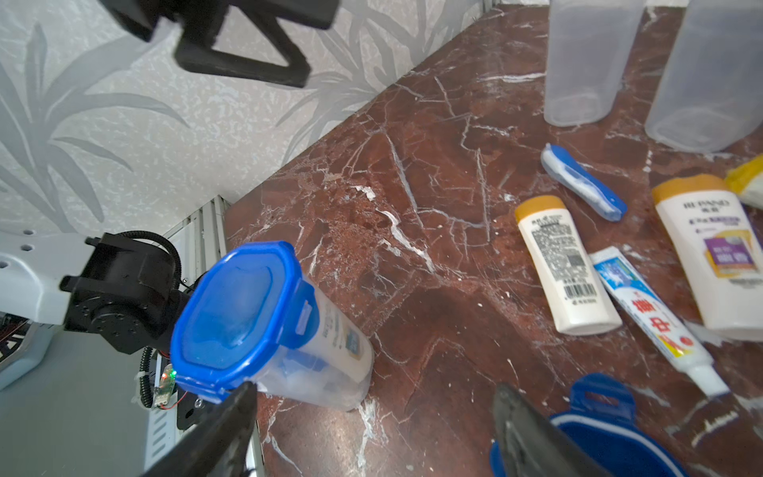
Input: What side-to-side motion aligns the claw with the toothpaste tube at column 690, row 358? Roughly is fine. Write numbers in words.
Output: eight inches to the right
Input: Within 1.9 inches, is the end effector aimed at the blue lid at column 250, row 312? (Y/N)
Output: N
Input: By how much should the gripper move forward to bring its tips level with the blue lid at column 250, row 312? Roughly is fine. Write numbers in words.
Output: two inches
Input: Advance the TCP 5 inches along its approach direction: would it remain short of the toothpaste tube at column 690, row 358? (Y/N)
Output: N
